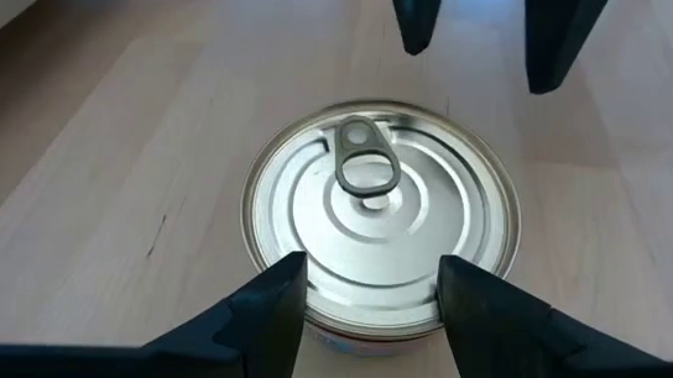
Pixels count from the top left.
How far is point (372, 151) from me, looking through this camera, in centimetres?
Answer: 11.9
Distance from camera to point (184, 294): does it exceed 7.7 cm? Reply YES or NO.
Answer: YES
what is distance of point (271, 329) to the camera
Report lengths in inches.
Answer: 2.6
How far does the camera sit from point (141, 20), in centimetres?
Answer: 24.3
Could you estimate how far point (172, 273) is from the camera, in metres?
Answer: 0.148
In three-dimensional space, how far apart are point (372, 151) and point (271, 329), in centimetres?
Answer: 6.7
